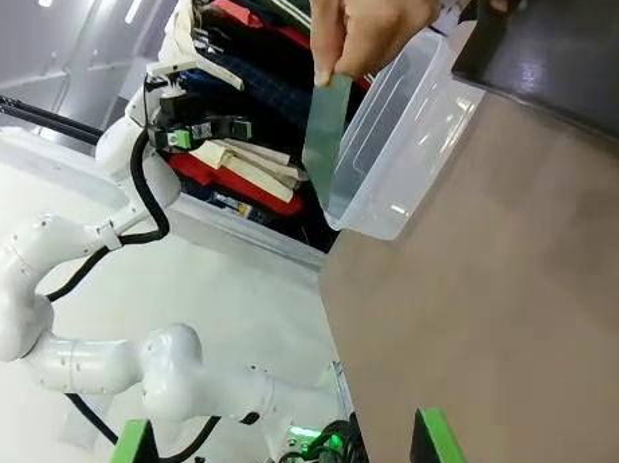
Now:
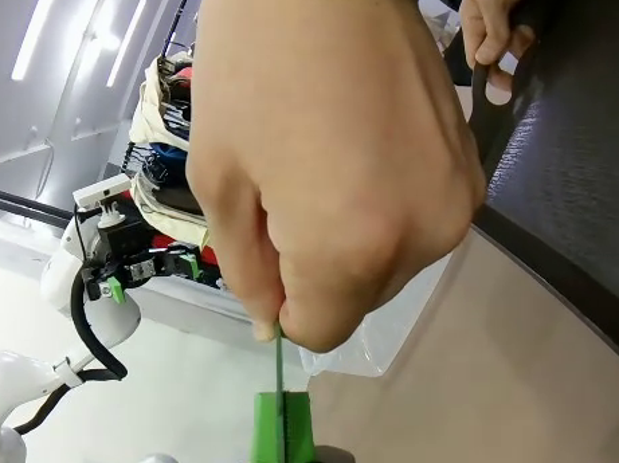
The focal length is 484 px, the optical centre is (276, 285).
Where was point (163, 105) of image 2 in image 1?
[194, 30]
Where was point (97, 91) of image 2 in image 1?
[115, 26]
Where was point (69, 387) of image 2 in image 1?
[108, 249]
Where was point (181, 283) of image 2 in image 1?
[193, 202]
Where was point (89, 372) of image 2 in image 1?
[128, 237]
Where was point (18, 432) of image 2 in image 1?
[48, 299]
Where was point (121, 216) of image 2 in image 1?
[183, 91]
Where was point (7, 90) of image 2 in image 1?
[33, 15]
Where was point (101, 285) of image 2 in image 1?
[169, 135]
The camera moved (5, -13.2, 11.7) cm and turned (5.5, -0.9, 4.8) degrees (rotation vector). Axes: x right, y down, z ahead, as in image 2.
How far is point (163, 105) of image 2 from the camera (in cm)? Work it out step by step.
Same point in image 1: (194, 30)
Lens distortion: too large to triangulate
Depth ≈ 164.7 cm
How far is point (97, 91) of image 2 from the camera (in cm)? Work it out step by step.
Same point in image 1: (115, 26)
Lens distortion: too large to triangulate
Depth ≈ 455.1 cm
